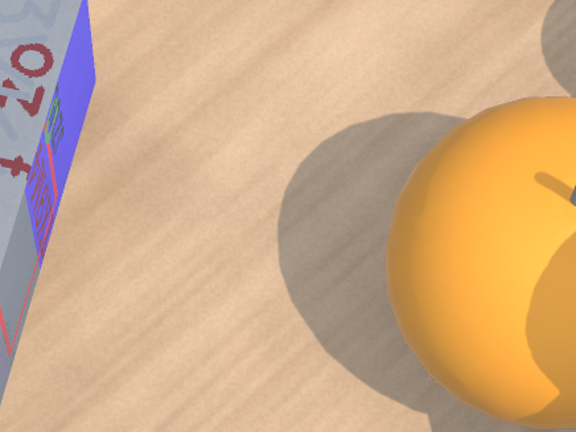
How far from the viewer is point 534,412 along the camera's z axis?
1.189 feet

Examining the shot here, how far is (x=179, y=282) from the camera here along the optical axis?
40.2 cm

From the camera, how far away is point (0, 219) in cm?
36.3

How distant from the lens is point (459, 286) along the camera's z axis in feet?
1.161

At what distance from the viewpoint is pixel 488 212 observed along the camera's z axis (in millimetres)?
353

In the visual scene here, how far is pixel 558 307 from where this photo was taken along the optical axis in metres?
0.348

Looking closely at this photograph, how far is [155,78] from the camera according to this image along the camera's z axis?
0.420 metres
